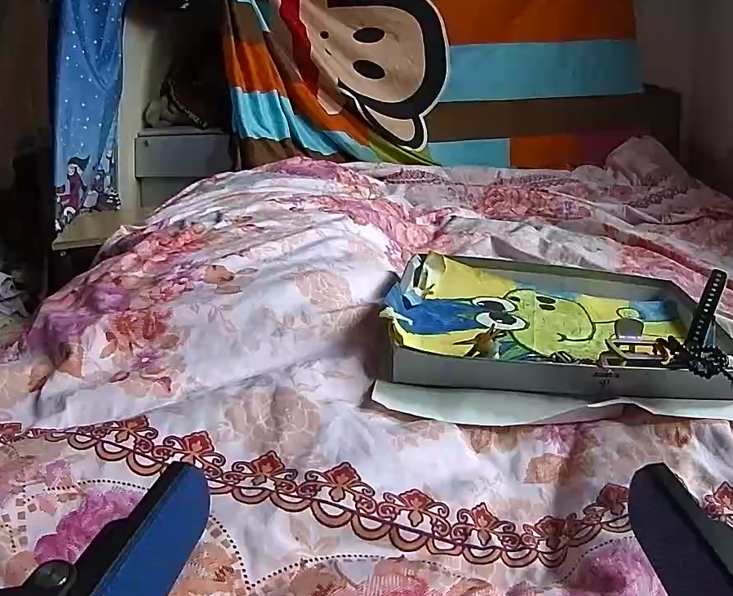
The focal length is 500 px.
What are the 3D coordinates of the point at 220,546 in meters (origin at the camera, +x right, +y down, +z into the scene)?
(-0.082, 0.133, 0.242)

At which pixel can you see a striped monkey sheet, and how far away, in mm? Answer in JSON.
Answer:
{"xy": [428, 2], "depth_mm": 1480}

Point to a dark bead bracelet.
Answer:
[705, 362]

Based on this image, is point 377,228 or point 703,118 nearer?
point 377,228

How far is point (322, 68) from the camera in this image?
4.850 ft

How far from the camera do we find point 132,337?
437mm

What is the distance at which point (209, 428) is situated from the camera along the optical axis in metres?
0.326

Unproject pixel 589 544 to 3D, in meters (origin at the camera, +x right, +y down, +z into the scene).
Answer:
(0.135, 0.152, 0.261)

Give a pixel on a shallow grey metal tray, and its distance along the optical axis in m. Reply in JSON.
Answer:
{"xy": [509, 379], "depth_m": 0.403}

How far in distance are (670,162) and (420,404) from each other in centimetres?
150.9

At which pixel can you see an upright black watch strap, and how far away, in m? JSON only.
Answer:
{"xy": [707, 312], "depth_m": 0.391}

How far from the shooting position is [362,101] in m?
1.563

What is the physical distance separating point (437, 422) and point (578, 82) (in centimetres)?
163.5

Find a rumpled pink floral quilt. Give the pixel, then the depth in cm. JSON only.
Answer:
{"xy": [264, 328], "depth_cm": 46.0}

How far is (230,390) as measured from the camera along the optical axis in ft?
1.214

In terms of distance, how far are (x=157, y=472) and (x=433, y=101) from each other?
159.3 cm

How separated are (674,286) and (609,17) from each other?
1.449 meters

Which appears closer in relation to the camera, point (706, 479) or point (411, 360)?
point (706, 479)

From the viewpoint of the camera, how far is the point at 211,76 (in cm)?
138.0

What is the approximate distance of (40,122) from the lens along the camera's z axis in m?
0.919

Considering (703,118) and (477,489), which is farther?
(703,118)

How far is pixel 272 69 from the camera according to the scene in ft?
4.434
